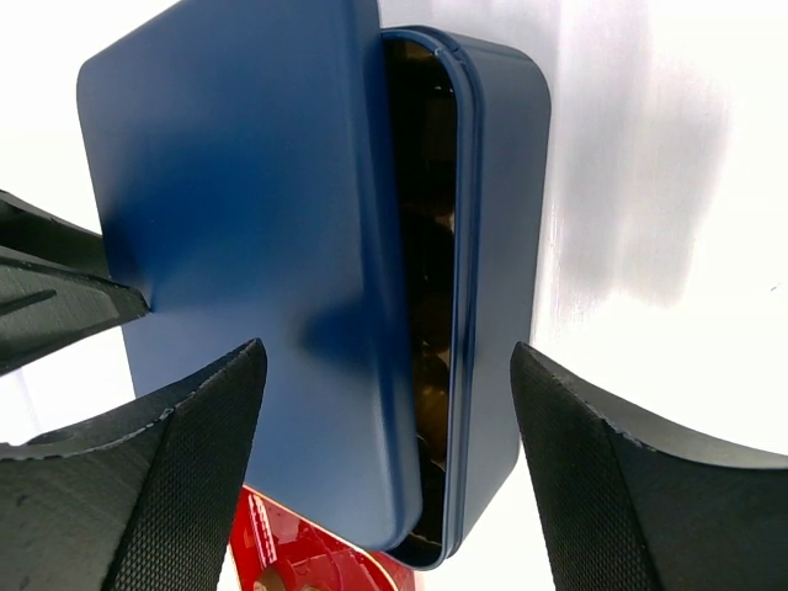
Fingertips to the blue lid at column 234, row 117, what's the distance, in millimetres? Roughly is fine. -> 86 millimetres.
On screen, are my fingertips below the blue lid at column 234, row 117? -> Yes.
